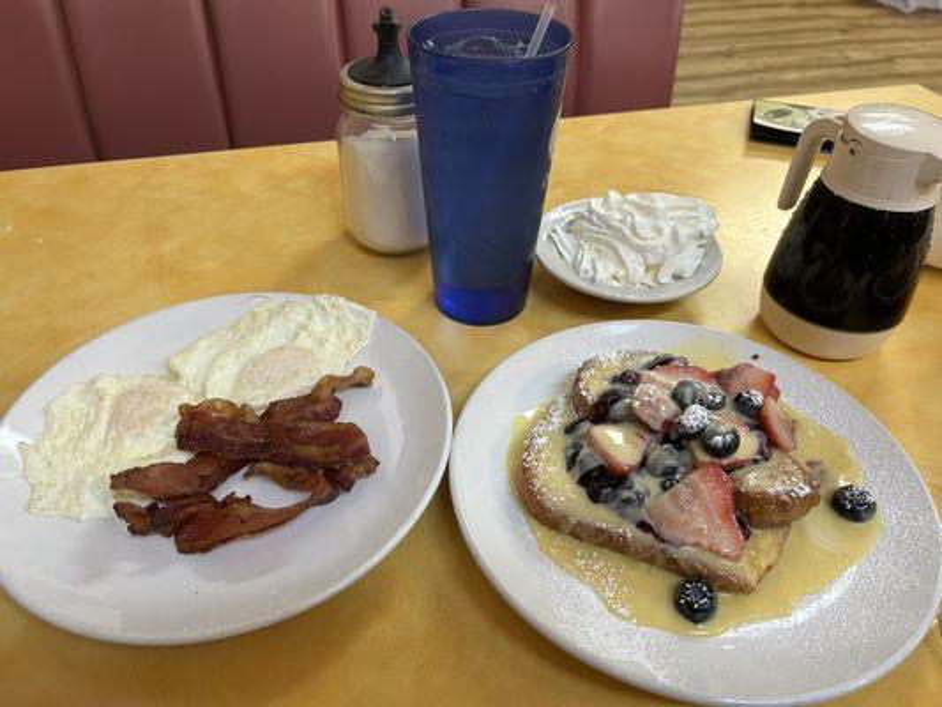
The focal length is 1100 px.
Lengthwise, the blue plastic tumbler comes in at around 173 millimetres.
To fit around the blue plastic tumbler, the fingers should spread 73 millimetres.
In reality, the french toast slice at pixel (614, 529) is 127 millimetres wide.
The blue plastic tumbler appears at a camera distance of 601 millimetres.
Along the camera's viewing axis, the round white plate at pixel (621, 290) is 670 millimetres out.
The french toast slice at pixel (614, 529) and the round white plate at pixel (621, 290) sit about 189 millimetres from each other.
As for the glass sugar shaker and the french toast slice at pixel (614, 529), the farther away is the glass sugar shaker.
